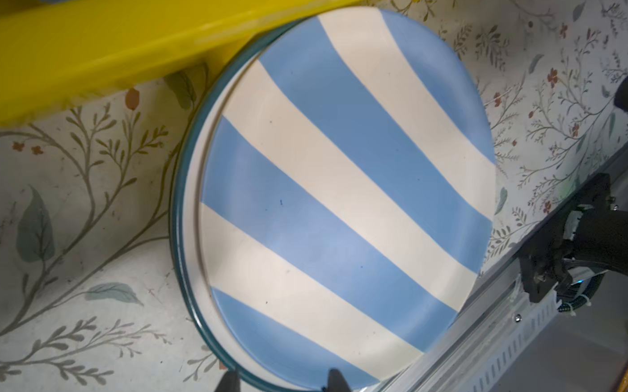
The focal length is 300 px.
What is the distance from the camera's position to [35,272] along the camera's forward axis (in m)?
0.123

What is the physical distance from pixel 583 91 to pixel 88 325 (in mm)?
519

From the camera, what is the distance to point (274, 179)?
0.154m

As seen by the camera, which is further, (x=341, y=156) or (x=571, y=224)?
(x=571, y=224)

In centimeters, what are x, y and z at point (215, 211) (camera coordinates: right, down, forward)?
(-4.6, 0.7, 13.6)

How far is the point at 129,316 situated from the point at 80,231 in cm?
4.8

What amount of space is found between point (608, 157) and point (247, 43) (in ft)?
1.677

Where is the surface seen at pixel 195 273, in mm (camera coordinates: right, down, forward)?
(-54, 33, 129)

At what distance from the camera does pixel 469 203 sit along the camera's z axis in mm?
224

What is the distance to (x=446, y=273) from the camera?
0.219m

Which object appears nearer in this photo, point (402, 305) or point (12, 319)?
point (12, 319)

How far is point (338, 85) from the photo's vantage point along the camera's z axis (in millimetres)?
167

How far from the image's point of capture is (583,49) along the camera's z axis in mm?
381

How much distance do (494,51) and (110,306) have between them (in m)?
0.349

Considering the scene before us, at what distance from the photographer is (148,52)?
0.063 metres

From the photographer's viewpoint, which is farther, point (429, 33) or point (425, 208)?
point (425, 208)

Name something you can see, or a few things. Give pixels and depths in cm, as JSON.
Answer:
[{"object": "dark-rimmed plate", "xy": [187, 229], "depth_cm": 12.6}]

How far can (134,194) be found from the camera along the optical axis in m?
0.144
